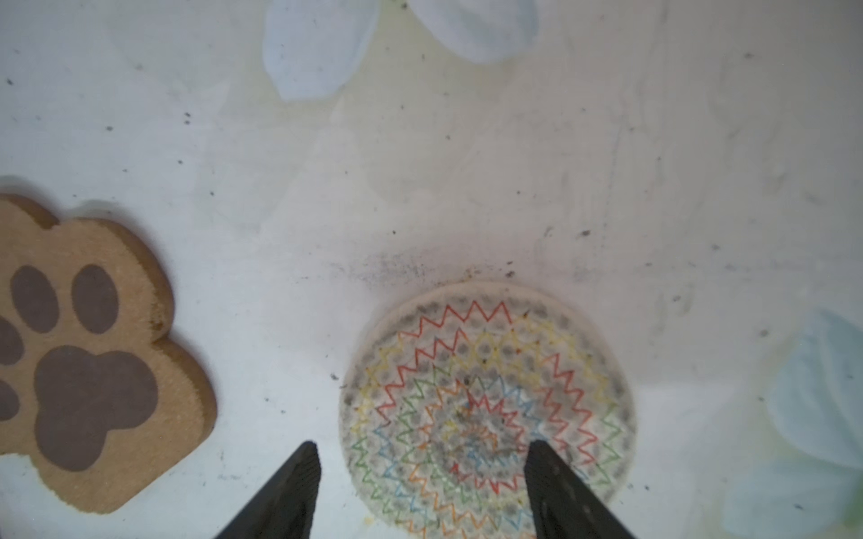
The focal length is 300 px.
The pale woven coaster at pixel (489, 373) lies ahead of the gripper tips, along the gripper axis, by 2 centimetres.
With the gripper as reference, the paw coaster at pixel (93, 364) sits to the left.
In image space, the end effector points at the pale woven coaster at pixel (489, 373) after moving up.
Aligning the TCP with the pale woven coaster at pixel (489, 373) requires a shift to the right.
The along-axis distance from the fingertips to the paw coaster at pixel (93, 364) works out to 3 centimetres.
